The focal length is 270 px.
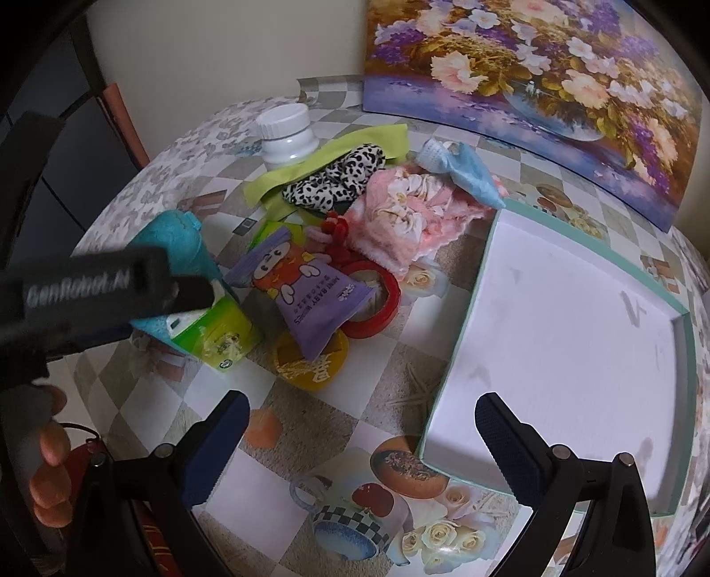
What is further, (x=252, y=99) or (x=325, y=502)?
(x=252, y=99)

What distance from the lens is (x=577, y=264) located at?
204 mm

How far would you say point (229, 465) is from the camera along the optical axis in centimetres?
15.7

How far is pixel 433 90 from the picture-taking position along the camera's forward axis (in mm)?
307

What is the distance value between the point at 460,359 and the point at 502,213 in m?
0.150

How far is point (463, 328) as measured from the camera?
158mm

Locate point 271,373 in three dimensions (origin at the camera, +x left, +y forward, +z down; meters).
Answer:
(0.064, 0.189, 0.045)

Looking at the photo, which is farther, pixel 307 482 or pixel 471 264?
pixel 471 264

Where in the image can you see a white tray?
[457, 337]

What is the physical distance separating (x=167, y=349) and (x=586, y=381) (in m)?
0.362

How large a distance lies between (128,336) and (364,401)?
0.183 meters

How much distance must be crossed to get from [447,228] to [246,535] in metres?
0.288

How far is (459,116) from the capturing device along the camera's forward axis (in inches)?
12.58

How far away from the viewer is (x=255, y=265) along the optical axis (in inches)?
7.11

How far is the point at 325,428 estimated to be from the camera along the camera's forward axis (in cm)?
16.8

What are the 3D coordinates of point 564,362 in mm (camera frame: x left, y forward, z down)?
(-160, 166, 39)

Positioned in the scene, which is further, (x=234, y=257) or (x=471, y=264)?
(x=234, y=257)

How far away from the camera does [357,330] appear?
187 mm
